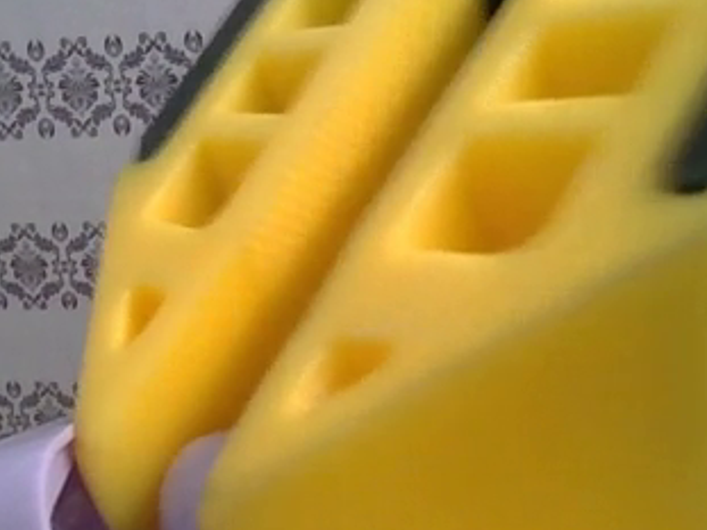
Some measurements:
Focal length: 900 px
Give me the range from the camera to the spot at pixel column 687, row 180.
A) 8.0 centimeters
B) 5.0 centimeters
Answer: B
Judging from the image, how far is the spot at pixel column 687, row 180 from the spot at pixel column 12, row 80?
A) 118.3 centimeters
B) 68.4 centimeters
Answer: B
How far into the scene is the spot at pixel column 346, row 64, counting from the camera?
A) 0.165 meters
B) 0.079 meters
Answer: B
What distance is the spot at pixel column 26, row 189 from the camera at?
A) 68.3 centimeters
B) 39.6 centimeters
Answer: A
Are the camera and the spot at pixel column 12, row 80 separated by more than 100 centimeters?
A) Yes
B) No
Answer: B
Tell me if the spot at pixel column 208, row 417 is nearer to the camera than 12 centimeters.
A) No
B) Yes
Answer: B
